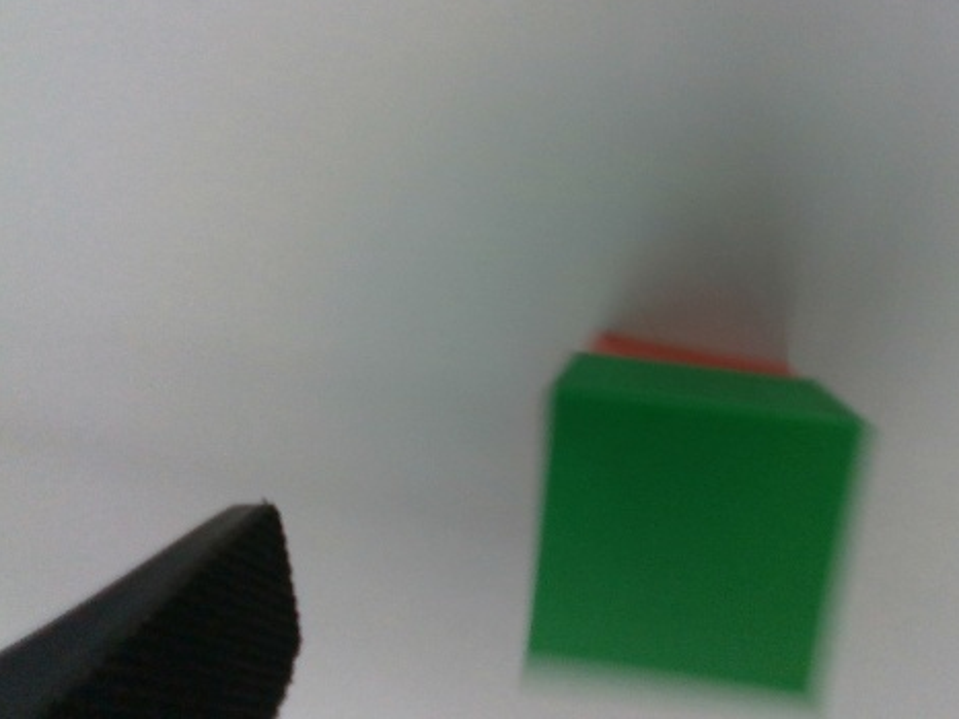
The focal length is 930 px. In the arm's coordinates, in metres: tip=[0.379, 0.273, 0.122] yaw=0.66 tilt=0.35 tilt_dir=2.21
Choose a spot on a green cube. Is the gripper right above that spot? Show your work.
Green cube: at (700, 454)
Where the gripper would land: (655, 553)
Offset right in the image ≈ 0.008 m
Offset up in the image ≈ 0.017 m
Image right, in the arm's axes = (cos(yaw), sin(yaw)) = (cos(0.66), sin(0.66)) = (0.790, 0.613)
Image up, in the arm's axes = (-sin(yaw), cos(yaw)) = (-0.613, 0.790)
Move = offset right × image right + offset up × image up = 0.008 × (0.790, 0.613) + 0.017 × (-0.613, 0.790) = (-0.004, 0.018) m
New position = tip + move = (0.379, 0.273) + (-0.004, 0.018) = (0.375, 0.291) m
Distance to move = √((-0.004)² + 0.018²) = 0.018 m
Lined up (within 0.02 m)? 0.018 < 0.02, so yes
